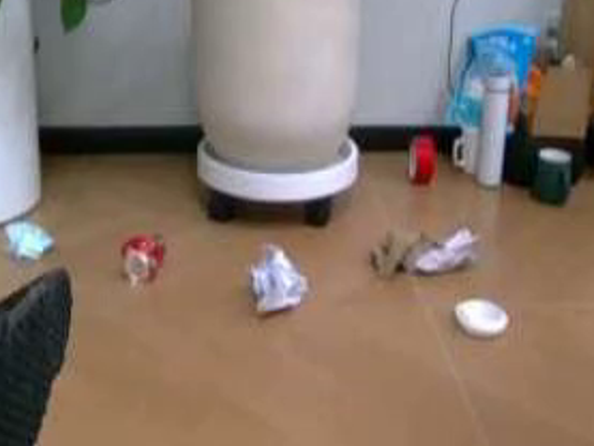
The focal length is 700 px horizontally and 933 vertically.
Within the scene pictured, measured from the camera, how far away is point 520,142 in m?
1.813

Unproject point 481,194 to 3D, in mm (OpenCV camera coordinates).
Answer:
(477, -54, 1787)

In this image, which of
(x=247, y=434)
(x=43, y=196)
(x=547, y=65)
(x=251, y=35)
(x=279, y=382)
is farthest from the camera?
(x=547, y=65)

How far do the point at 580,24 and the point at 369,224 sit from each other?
757 millimetres

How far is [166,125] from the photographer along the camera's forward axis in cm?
200.4

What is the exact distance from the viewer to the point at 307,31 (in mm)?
1462

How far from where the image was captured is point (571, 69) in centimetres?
175.2

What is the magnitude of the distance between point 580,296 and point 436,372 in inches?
15.85

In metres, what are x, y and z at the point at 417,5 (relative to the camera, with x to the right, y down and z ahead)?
(0.340, -0.455, 1.972)

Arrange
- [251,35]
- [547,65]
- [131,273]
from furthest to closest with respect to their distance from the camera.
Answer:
1. [547,65]
2. [251,35]
3. [131,273]

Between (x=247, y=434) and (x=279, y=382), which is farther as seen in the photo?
(x=279, y=382)

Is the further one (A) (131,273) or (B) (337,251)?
(B) (337,251)

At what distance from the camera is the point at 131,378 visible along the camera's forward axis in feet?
3.535

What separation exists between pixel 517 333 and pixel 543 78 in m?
0.817

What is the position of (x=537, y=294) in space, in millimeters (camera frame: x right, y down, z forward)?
(472, 107, 1346)

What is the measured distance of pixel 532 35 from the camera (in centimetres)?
190.4

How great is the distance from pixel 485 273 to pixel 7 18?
3.566 ft

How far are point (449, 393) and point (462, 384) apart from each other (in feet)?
0.096

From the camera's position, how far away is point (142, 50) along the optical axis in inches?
76.84

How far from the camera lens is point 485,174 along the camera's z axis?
1831 mm

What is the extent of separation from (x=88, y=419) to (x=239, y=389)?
226 millimetres

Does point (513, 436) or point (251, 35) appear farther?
point (251, 35)

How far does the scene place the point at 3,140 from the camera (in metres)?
1.528
